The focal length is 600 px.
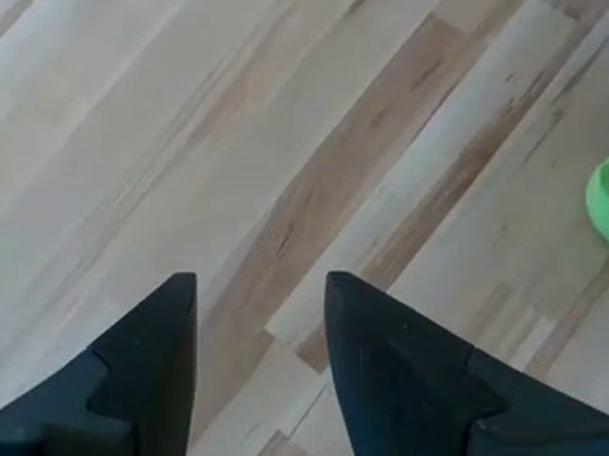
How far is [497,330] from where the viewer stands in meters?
0.378

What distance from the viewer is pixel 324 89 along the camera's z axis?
0.393 metres

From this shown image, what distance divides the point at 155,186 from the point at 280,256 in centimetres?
9.3

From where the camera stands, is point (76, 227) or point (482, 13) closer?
point (76, 227)

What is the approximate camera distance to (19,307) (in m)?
0.363

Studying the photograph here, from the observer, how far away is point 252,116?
388mm

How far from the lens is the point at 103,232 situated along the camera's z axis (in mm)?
373

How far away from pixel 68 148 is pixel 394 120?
0.215 metres

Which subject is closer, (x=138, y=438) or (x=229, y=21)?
(x=138, y=438)

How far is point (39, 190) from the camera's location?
37.4 centimetres

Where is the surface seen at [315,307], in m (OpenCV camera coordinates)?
(0.005, 0.049, 0.374)

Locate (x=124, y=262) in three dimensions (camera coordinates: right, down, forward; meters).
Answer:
(-0.116, 0.022, 0.371)

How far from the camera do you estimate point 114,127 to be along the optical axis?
1.252 feet

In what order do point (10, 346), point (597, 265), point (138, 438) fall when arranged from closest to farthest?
point (138, 438) < point (10, 346) < point (597, 265)

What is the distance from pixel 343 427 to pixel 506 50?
26.0 centimetres

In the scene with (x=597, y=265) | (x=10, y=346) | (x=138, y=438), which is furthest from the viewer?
(x=597, y=265)

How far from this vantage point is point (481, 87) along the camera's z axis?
0.398 meters

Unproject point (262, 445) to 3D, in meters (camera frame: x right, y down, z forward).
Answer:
(-0.027, 0.130, 0.362)

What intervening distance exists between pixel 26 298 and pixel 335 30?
269mm

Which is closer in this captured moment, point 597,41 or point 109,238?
point 109,238

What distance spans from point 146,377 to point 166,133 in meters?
0.336

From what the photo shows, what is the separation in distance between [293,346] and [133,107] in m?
0.187

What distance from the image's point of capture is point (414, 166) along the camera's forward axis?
1.276 feet
